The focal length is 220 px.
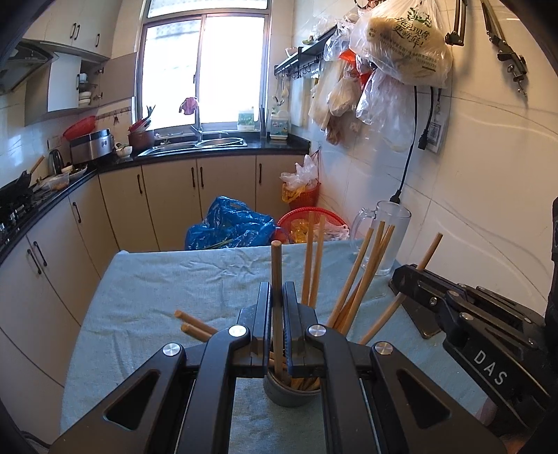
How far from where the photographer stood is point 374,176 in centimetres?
72.0

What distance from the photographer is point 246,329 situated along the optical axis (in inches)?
3.13

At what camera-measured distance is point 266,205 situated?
1440 millimetres

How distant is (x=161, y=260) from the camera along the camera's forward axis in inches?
16.92

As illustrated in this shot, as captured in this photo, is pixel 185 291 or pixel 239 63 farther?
pixel 239 63

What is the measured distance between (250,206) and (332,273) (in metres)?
1.05

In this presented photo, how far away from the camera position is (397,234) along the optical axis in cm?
39.1

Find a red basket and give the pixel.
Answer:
(304, 214)

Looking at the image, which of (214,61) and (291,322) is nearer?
(291,322)

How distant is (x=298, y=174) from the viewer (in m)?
1.11

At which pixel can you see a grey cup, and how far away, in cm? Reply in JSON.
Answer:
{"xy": [291, 393], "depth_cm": 16.2}

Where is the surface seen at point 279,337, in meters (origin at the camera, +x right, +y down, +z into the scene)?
(0.002, 0.071, 0.133)

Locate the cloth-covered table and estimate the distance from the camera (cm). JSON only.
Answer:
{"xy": [157, 279], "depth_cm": 38.0}

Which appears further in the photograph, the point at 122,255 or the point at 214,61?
the point at 214,61

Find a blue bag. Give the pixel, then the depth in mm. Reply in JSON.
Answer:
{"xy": [230, 227], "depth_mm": 800}

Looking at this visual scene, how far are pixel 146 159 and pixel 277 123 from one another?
101.0cm

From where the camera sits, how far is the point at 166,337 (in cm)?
27.6

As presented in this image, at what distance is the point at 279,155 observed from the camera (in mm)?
1288

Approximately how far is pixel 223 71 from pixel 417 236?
1831mm

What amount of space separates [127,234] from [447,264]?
1775 millimetres

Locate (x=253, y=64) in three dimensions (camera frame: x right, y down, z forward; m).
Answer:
(-0.204, -1.445, 1.415)
